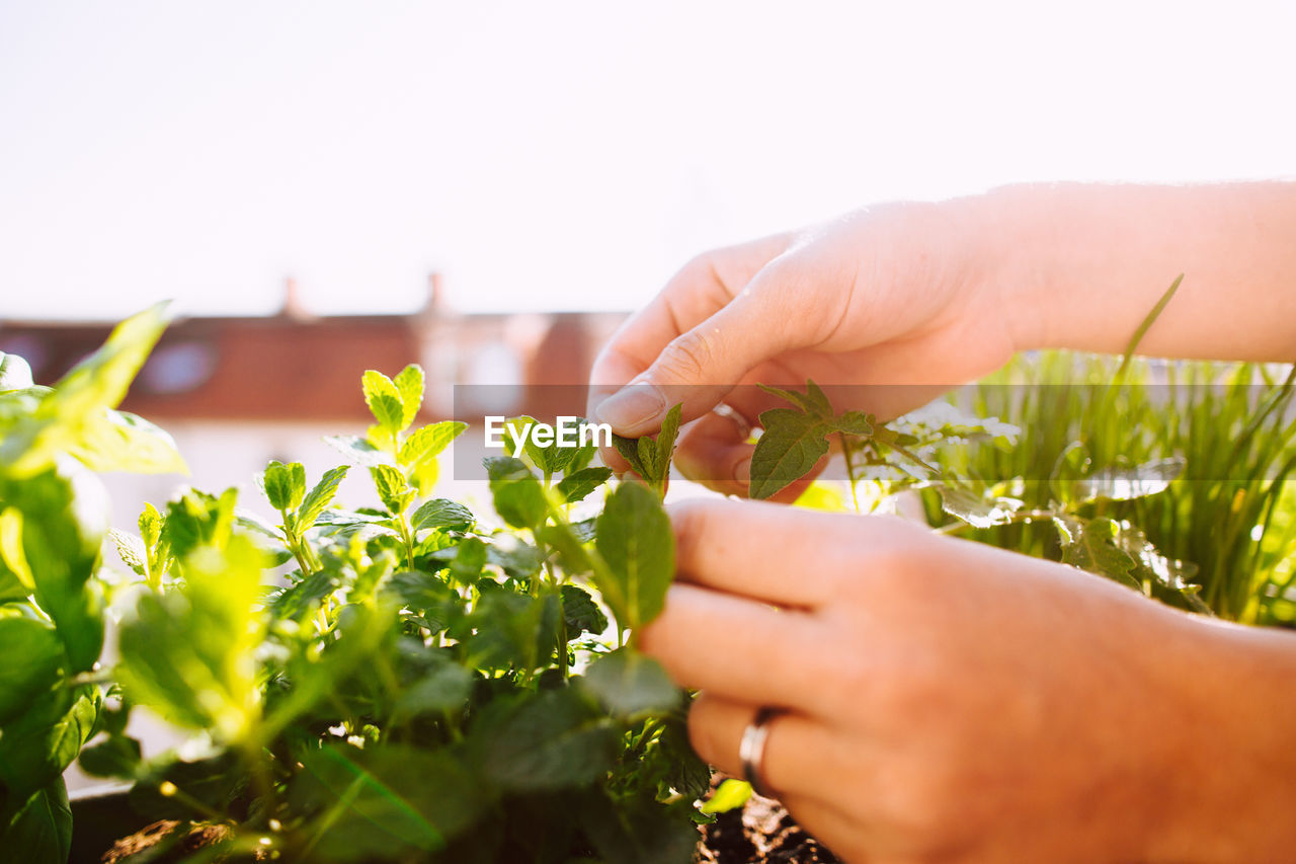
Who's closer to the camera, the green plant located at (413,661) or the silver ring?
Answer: green plant
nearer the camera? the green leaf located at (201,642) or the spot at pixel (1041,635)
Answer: green leaf located at (201,642)
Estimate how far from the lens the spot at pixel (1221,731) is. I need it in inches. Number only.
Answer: 8.5
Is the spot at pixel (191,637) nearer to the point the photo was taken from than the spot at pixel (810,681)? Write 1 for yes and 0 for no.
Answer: 1
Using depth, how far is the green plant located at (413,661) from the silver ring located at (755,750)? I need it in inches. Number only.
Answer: 3.6
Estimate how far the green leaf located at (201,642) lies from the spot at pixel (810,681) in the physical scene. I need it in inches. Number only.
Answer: 5.3
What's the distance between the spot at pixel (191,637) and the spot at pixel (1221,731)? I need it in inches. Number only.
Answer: 9.8
